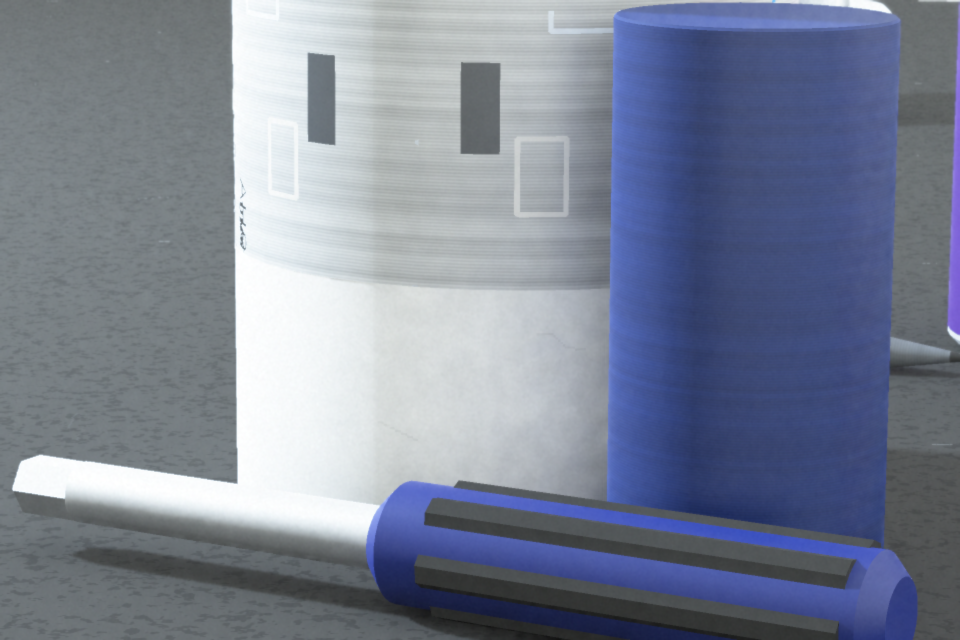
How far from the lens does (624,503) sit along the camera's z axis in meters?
0.42

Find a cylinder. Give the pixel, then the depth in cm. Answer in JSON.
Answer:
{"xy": [753, 262], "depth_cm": 40.1}

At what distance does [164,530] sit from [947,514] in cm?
12.4

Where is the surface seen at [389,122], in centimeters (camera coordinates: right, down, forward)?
(-1.3, -2.8, 43.6)

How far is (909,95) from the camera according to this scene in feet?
3.30

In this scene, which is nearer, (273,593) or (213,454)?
(273,593)

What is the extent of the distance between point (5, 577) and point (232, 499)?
0.04 meters

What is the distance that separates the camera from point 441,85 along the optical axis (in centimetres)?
43.2

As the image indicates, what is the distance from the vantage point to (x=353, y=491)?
0.45 meters

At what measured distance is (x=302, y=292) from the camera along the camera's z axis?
45.1 cm

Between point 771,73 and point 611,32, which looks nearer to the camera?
point 771,73

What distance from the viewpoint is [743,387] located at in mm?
404

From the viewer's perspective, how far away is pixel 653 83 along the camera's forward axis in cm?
40.3

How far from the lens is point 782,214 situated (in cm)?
40.0

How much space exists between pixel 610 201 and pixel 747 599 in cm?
7.6

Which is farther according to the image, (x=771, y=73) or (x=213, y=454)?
(x=213, y=454)

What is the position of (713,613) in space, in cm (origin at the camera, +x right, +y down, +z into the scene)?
(3.0, 3.7, 38.5)

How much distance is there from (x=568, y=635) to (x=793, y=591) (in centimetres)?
3.5
